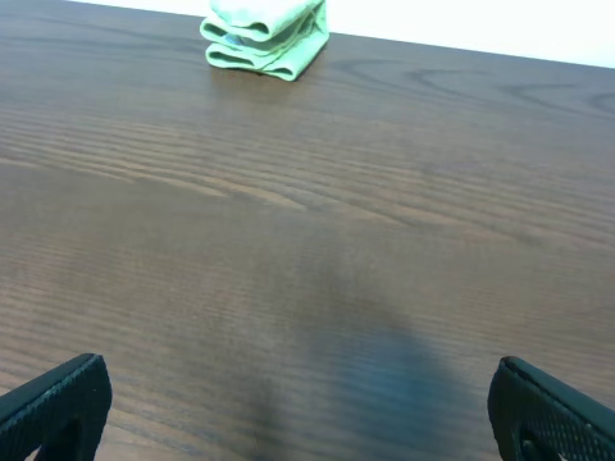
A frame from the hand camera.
| measured depth of the spot at pixel <531, 32> | 21.3 in |
| depth to the spot at pixel <263, 163> | 14.0 in |
| nearer the camera, the spot at pixel <279, 164> or the spot at pixel <231, 387> | the spot at pixel <231, 387> |
| the spot at pixel <18, 115> depth (from camera) | 14.9 in |
| range to the spot at pixel <23, 114> | 15.0 in |
